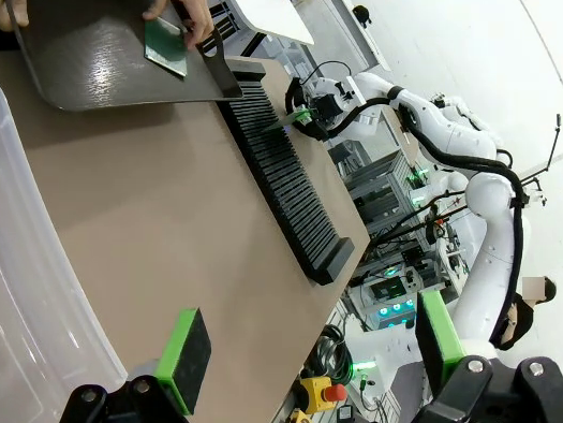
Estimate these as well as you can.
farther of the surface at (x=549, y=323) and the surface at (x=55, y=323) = surface at (x=549, y=323)
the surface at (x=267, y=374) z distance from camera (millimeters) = 551
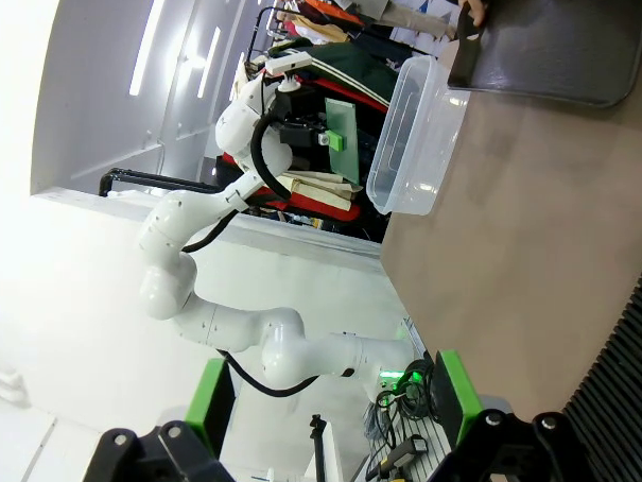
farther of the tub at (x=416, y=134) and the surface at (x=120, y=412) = surface at (x=120, y=412)
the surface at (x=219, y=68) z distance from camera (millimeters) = 5511
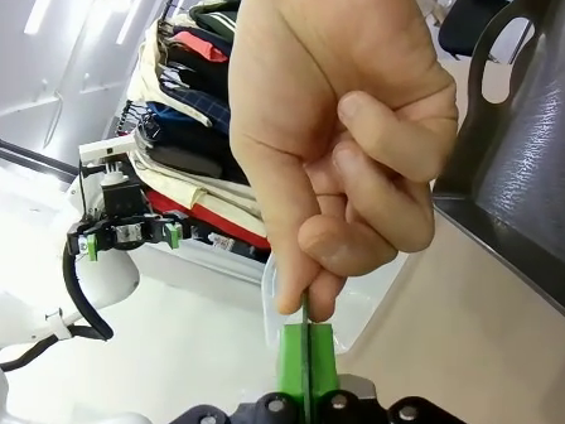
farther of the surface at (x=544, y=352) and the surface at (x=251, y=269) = surface at (x=251, y=269)
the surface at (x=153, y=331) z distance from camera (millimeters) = 1792
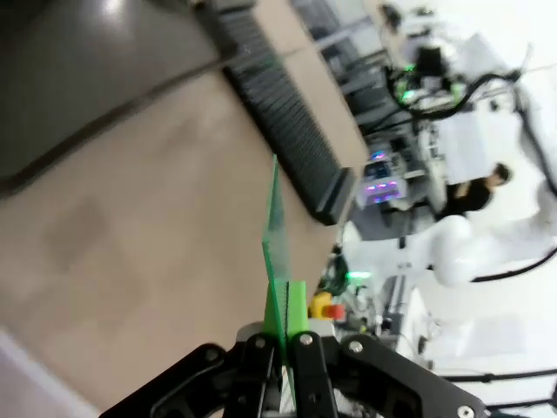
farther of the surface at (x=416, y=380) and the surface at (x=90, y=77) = surface at (x=90, y=77)
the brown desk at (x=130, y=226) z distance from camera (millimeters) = 335
